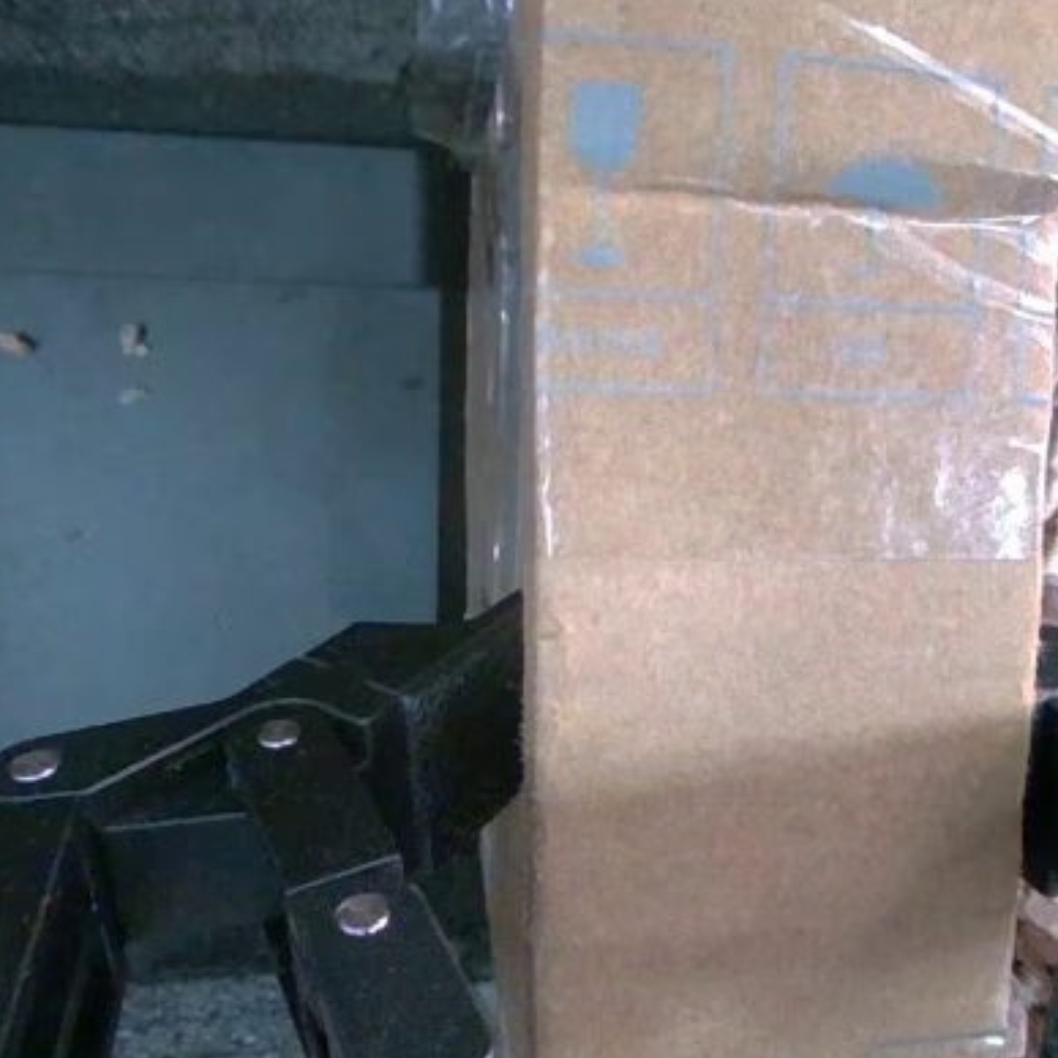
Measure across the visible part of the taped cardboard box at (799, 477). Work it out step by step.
True size ≈ 5.1 cm
Endpoints: (533, 470), (1038, 485)
Size in the image = √((1038 - 533)² + (485 - 470)²) = 505 px
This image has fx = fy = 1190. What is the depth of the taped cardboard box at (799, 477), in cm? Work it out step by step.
Depth = focal length × true size / size in the image = 1190 × 5.1 / 505 = 12.0 cm
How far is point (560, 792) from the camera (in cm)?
11.9
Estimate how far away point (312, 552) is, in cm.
39.5
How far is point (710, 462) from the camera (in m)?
0.116
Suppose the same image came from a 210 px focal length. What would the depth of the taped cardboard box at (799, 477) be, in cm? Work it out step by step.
Depth = focal length × true size / size in the image = 210 × 5.1 / 505 = 2.1 cm
